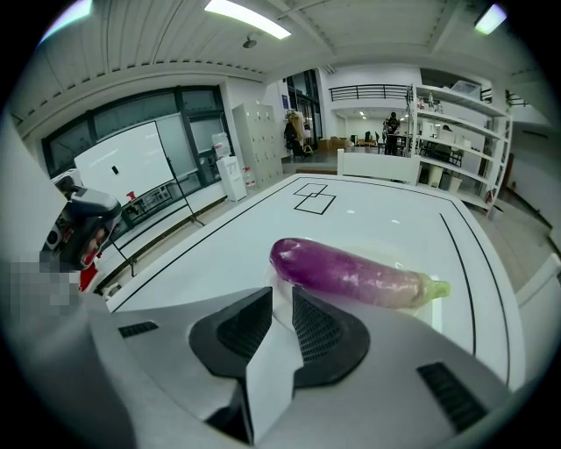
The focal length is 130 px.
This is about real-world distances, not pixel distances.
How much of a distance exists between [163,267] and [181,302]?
0.317ft

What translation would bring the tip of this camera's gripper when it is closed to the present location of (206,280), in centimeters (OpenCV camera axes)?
(-9.2, 2.1, 4.6)

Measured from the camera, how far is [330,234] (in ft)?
0.61

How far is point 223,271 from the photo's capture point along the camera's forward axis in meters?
0.16

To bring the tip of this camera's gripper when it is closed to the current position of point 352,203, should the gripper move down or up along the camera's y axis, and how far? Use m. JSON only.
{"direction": "up", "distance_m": 0.092}

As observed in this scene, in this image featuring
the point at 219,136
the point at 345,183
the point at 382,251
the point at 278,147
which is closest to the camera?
the point at 382,251

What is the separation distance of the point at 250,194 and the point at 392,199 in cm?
255.4

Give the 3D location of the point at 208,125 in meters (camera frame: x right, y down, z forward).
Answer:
(-1.482, -1.970, 2.117)

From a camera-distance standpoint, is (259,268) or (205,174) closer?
(259,268)

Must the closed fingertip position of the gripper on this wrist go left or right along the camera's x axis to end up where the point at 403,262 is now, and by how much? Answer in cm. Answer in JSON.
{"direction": "right", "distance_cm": 15.0}

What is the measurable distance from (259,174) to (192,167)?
133.0cm

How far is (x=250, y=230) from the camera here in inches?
9.02

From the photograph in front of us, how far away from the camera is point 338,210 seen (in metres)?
0.23

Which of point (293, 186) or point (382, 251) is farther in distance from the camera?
point (293, 186)

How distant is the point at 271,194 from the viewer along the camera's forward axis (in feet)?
1.15

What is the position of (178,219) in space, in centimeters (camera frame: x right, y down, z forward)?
(-183.6, -7.1, 201.4)

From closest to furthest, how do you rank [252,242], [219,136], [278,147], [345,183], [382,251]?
[382,251]
[252,242]
[345,183]
[219,136]
[278,147]

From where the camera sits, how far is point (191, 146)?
200.1cm

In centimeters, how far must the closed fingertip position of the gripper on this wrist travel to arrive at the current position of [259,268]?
5.7

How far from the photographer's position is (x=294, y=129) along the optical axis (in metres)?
2.96

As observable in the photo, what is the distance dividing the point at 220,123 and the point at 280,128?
4.905 feet

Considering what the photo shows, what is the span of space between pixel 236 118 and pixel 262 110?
0.54 meters

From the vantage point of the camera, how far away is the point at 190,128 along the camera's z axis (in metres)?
1.85

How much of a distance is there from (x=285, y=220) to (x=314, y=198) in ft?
0.32

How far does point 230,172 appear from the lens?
84.42 inches

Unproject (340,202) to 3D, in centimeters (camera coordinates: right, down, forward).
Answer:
(11.9, -4.4, 25.6)

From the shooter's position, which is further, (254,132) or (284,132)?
(284,132)
